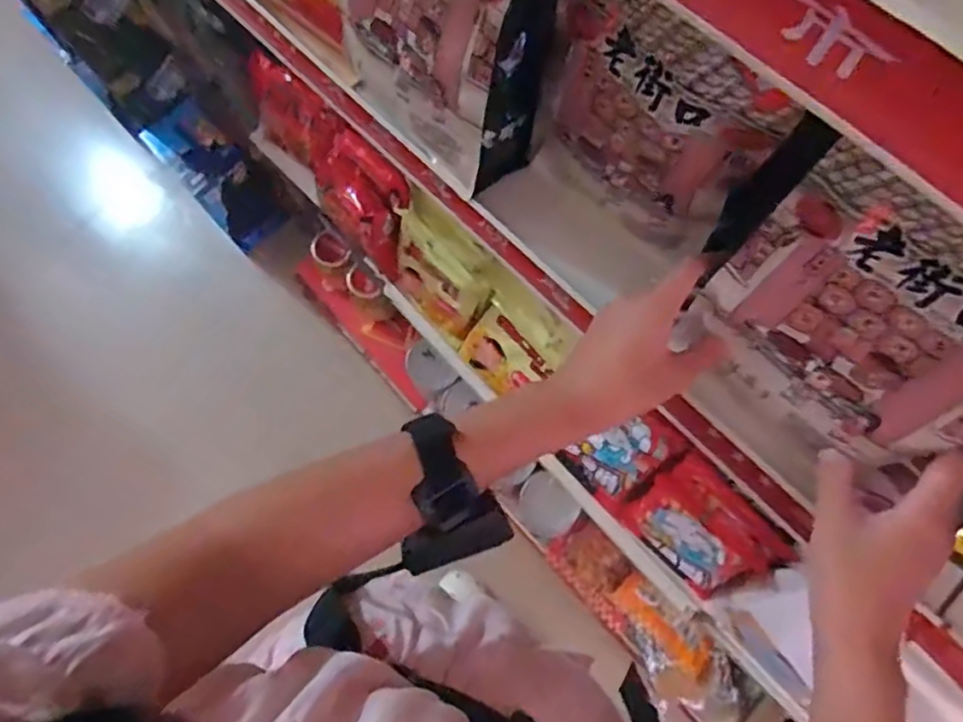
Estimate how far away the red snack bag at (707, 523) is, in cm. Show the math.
Edges: (656, 473), (760, 575)
Physical size ≈ 15.8 cm
Apparent size = √((760 - 656)² + (575 - 473)²) = 146 px
Focal length ≈ 630 px
Depth = focal length × physical size / apparent size = 630 × 15.8 / 146 = 68.2 cm
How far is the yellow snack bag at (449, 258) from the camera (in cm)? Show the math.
Edges: (399, 212), (487, 301)
Physical size ≈ 15.8 cm
Apparent size = √((487 - 399)² + (301 - 212)²) = 125 px
Depth = focal length × physical size / apparent size = 630 × 15.8 / 125 = 79.6 cm
